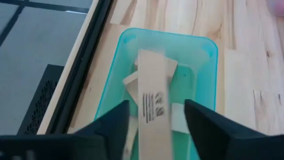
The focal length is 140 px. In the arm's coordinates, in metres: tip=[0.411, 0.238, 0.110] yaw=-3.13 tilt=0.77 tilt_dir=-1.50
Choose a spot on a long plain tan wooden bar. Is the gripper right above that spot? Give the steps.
Long plain tan wooden bar: at (153, 106)
Where the gripper would land: (155, 122)
Error right in the picture ≈ -0.003 m
Error up in the picture ≈ 0.021 m
Picture right, in the arm's axes = (cos(yaw), sin(yaw)) = (cos(-3.13), sin(-3.13)) = (-1.000, -0.012)
Picture up, in the arm's axes = (-sin(yaw), cos(yaw)) = (0.012, -1.000)
Move = error right × picture right + error up × picture up = -0.003 × (-1.000, -0.012) + 0.021 × (0.012, -1.000) = (0.003, -0.021) m
Target = tip + move = (0.411, 0.238) + (0.003, -0.021) = (0.414, 0.217) m
Length of the move = √(0.003² + (-0.021)²) = 0.021 m
Lined up (within 0.02 m)? 0.021 ≥ 0.02, so no
